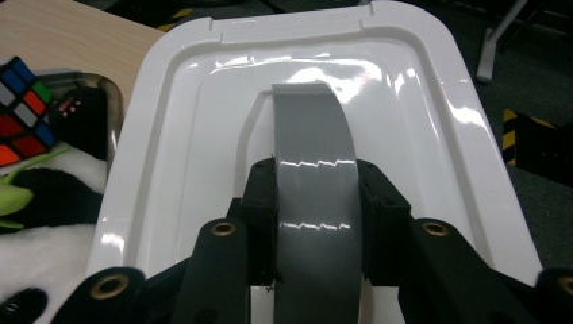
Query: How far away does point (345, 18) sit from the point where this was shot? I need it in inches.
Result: Looks like 7.0 in.
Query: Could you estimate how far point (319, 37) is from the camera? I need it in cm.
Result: Roughly 17.0 cm from the viewpoint.
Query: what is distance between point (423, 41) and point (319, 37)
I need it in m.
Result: I'd say 0.059 m.
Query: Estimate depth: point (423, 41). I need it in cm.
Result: 16.5 cm from the camera.
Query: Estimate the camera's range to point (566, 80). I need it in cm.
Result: Somewhere near 161.7 cm.
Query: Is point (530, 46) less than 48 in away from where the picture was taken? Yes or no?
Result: no
